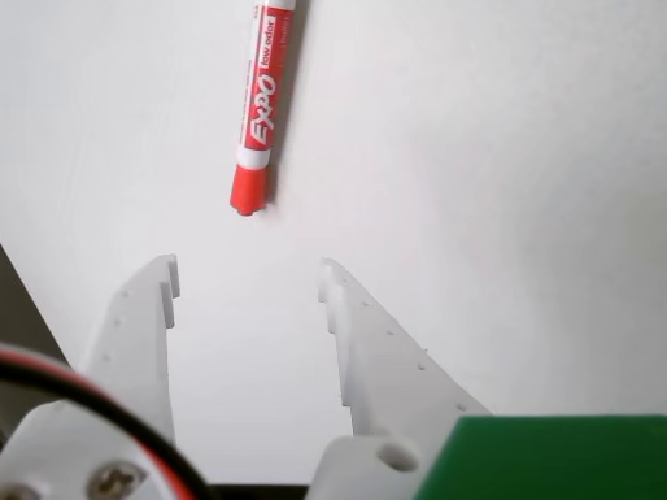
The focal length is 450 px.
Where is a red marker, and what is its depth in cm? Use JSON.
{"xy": [277, 3], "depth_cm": 19.7}
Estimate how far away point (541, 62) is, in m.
0.179
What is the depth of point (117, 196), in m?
0.304
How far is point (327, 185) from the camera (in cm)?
23.6
